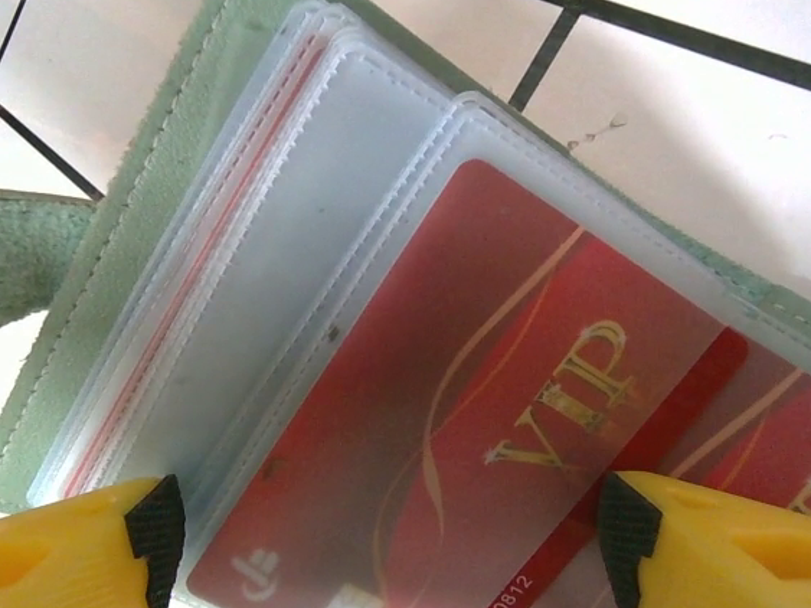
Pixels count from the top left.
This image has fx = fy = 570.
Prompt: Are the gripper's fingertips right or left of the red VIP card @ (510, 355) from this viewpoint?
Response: Left.

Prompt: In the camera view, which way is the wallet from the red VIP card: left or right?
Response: Left.

